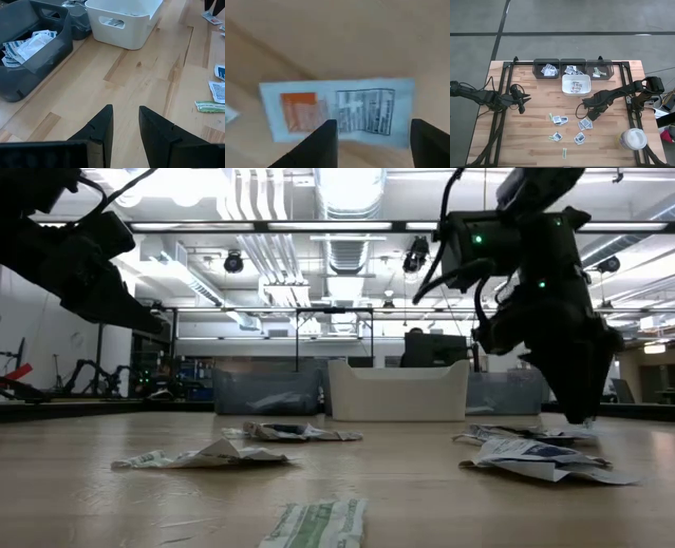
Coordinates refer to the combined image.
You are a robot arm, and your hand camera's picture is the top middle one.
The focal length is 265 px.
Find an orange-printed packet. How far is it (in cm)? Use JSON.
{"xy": [337, 109], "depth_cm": 11.6}
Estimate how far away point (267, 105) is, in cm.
11.4
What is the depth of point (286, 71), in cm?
10.8
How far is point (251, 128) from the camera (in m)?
0.121
